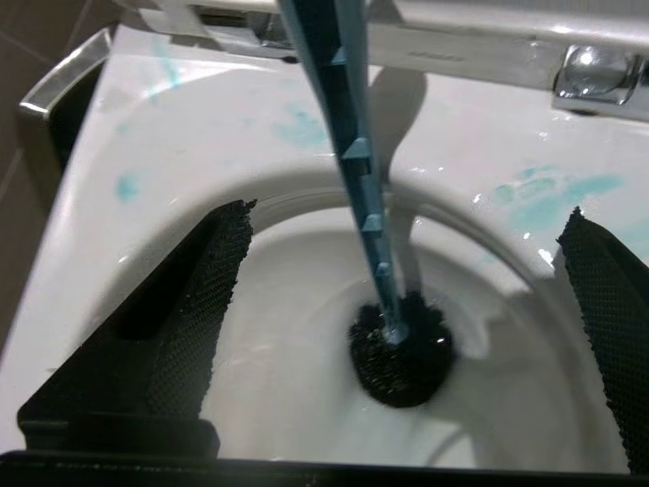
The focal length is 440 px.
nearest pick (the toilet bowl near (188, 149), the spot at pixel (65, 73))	the toilet bowl near (188, 149)
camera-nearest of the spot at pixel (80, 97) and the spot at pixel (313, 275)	the spot at pixel (313, 275)
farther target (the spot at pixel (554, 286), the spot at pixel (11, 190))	the spot at pixel (11, 190)
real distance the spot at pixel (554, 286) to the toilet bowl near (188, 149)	202 millimeters
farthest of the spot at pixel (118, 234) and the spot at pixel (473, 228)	the spot at pixel (118, 234)
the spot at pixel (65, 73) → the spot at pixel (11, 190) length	147 millimeters
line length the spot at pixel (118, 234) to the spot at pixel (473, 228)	194 millimeters
